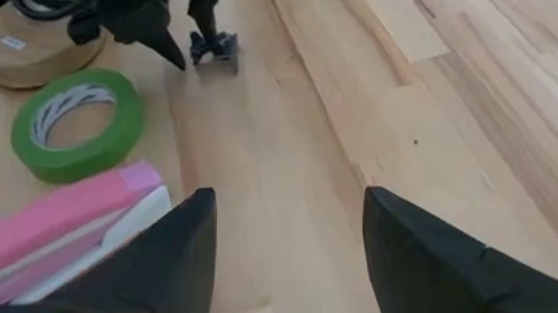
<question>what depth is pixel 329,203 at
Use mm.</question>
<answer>373 millimeters</answer>
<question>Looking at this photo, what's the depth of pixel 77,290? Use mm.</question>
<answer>61 millimeters</answer>
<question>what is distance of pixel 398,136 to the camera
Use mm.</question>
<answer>405 millimeters</answer>
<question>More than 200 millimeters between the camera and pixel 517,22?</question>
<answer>Yes</answer>
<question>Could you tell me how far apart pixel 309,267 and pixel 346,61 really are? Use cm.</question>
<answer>21.4 centimeters</answer>
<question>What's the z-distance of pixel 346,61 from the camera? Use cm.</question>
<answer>46.4 centimeters</answer>
